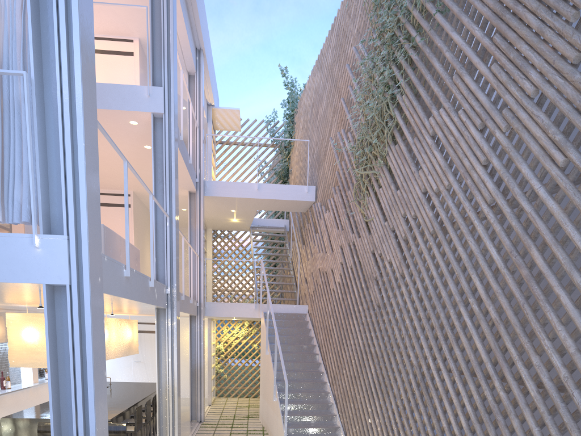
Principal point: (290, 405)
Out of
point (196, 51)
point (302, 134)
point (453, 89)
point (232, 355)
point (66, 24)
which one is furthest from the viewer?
point (232, 355)

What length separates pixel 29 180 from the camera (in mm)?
1541

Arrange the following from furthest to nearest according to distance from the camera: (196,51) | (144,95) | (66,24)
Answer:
(196,51), (144,95), (66,24)

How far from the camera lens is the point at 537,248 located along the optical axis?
179 centimetres

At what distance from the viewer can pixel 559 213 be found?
166cm

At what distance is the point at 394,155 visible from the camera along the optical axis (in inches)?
120

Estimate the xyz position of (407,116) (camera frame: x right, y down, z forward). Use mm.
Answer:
(717, -1772, 2857)

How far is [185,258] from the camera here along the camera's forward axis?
7.01 metres

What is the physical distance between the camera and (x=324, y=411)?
439 cm

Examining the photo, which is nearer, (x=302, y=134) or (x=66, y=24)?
(x=66, y=24)

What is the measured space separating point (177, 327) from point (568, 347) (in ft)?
8.76

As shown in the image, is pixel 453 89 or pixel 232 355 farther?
pixel 232 355

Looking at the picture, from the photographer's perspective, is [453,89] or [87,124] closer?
[87,124]

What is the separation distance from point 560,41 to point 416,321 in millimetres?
1382

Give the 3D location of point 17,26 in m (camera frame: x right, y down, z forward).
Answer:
(-0.93, -1.30, 1.59)

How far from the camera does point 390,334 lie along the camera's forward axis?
10.3 feet

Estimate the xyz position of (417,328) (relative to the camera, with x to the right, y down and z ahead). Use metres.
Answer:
(0.74, -0.45, 2.74)

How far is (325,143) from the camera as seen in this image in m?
4.97

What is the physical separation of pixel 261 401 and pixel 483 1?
13.0 feet

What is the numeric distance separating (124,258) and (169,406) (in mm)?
1161

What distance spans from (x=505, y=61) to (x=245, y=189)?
12.3 ft

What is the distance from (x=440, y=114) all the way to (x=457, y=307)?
2.96 m

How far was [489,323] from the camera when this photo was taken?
216 centimetres
